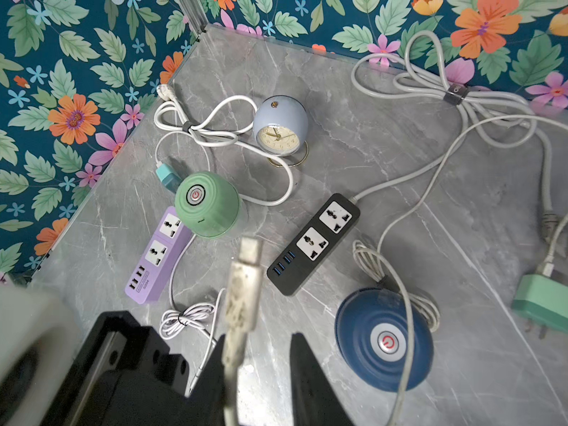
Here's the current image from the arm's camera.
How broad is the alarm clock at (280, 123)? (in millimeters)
83 mm

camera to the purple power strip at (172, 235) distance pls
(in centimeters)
42.0 cm

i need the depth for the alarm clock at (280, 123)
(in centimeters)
35.3 cm

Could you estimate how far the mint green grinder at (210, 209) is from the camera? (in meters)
0.320 m

